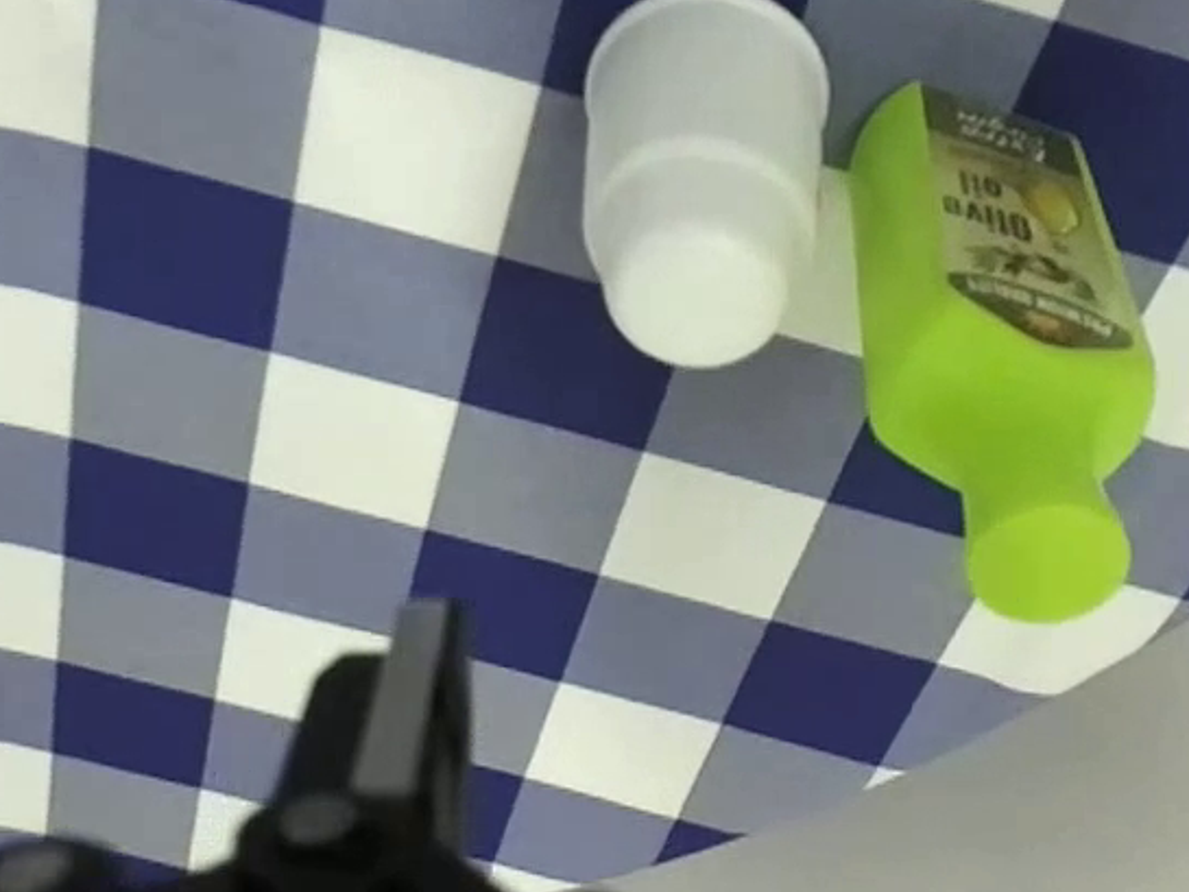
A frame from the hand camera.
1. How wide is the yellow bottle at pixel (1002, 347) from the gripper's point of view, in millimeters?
40
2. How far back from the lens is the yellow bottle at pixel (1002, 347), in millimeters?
221
